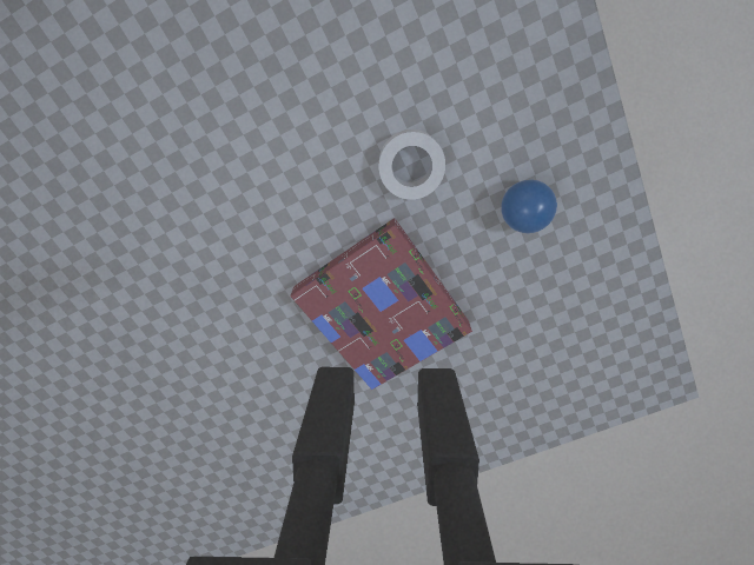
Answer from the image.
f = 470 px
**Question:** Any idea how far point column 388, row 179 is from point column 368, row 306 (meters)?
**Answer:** 0.113

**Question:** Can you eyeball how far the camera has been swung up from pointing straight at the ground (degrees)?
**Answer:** 24

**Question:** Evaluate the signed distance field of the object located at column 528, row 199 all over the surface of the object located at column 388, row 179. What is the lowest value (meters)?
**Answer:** 0.052

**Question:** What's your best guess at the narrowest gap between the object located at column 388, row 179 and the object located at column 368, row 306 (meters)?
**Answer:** 0.022

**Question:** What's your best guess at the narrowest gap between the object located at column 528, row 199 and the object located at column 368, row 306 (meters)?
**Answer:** 0.075

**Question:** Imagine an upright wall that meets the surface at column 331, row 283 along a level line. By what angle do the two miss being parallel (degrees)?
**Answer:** 90

